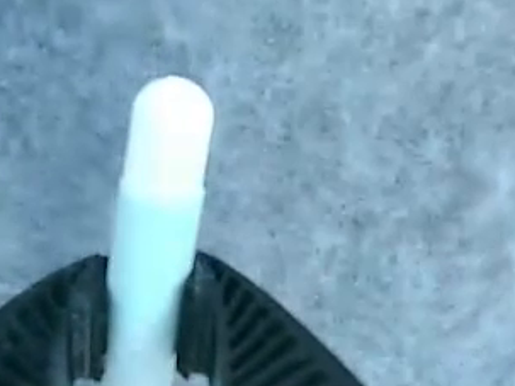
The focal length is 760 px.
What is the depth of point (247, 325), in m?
0.110
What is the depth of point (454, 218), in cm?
15.3
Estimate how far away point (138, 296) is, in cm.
12.1
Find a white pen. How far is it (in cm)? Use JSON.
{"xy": [162, 184], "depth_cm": 11.4}
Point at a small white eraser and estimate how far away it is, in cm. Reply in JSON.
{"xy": [170, 136], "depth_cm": 11.2}
